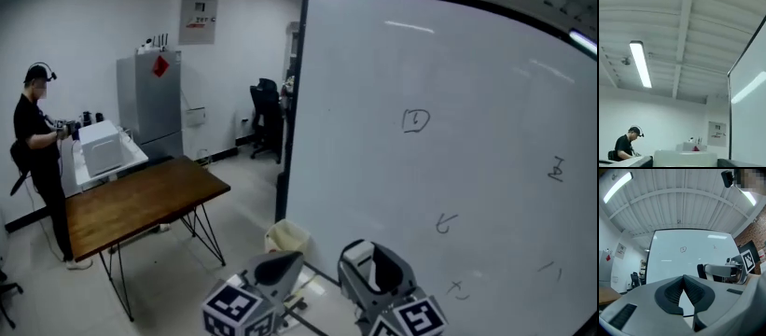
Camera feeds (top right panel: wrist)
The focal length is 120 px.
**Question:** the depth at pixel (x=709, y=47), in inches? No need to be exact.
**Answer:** about 77 inches

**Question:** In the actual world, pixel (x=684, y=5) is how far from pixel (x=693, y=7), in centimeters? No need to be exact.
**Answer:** about 17 centimeters

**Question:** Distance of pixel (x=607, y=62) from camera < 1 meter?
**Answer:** no

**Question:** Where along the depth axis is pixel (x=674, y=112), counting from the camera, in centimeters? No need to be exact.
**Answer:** about 301 centimeters

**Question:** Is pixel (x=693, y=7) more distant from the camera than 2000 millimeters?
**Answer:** no

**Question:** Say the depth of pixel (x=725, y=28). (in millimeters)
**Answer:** about 1619 millimeters

